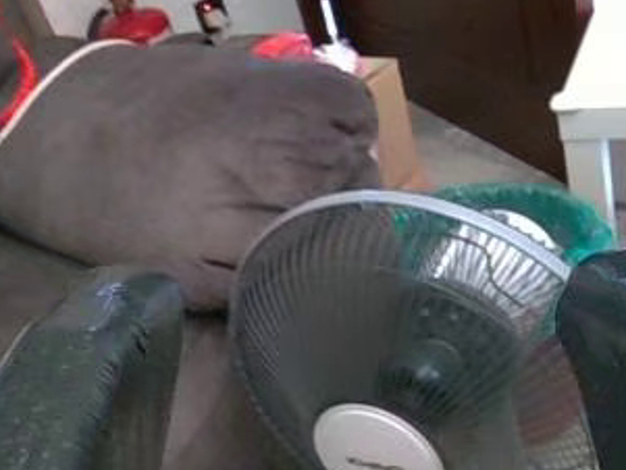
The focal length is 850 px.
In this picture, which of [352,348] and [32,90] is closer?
[352,348]

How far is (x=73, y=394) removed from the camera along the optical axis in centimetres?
6.8

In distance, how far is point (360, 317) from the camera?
0.620 metres

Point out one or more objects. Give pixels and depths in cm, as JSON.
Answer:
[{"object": "standing fan", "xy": [404, 373], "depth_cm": 61.5}]

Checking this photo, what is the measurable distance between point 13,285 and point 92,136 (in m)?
0.178

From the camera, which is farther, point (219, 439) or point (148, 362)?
point (219, 439)

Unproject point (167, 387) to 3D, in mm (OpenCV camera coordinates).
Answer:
(-17, 18, 98)

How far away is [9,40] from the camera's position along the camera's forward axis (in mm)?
1067

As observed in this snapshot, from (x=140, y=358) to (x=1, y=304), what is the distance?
832mm

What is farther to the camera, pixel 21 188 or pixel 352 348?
pixel 21 188

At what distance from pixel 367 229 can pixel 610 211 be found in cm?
67.0

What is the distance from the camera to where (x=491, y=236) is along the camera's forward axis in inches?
22.33

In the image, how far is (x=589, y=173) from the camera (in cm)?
113.9

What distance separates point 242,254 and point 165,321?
23.93 inches

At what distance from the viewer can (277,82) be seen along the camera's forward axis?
0.820 m

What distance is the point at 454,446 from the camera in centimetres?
60.4

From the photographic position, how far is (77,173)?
0.881m

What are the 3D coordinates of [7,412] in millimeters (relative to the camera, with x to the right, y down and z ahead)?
(-24, 14, 66)
